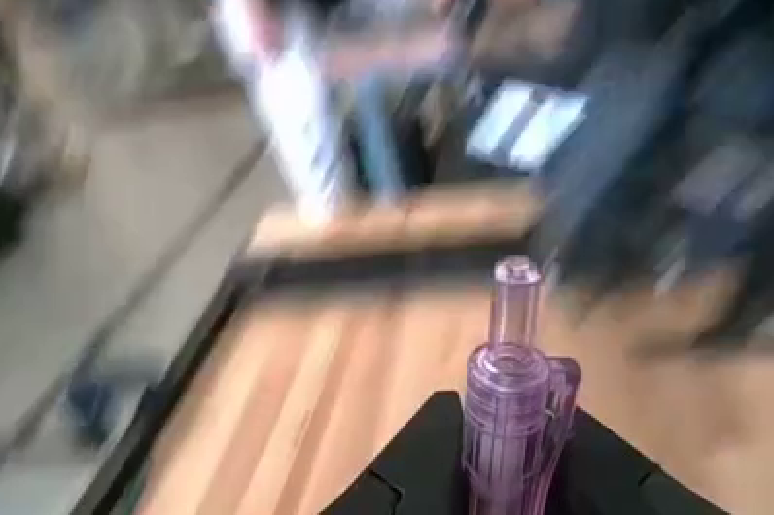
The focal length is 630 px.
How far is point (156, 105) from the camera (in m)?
4.58
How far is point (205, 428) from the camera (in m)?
0.50
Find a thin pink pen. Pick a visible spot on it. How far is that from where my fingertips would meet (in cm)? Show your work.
Where the fingertips would meet: pixel (498, 424), depth ~ 11.0 cm
Thin pink pen: pixel (492, 484), depth ~ 8.4 cm
Forward = object depth - fingertip depth = 8.4 - 11.0 = -2.6 cm
Right of the fingertips ~ -0.3 cm
Down from the fingertips ~ 0.4 cm
Total distance = sqrt(forward**2 + right**2 + down**2) = sqrt((-2.6)**2 + (-0.3)**2 + 0.4**2) = 2.6 cm
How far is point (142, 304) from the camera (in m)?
2.39
